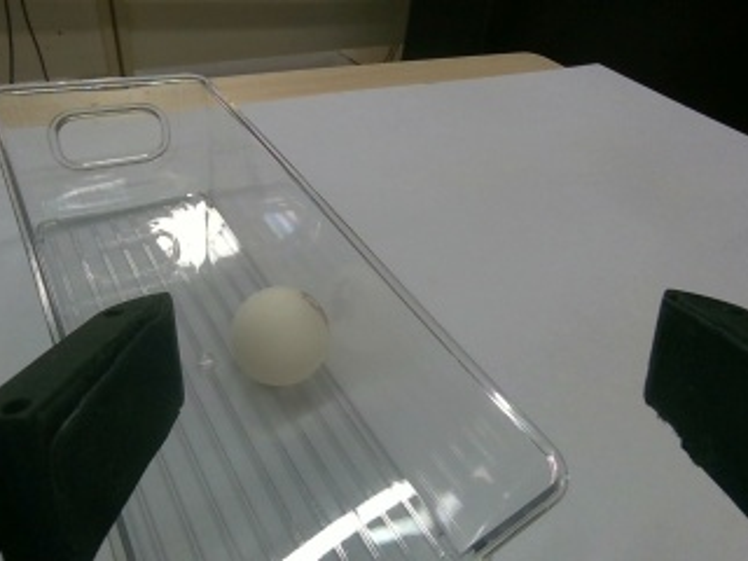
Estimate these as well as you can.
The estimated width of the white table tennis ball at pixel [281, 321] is 3.8 cm.
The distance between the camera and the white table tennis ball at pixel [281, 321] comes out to 19.8 cm.
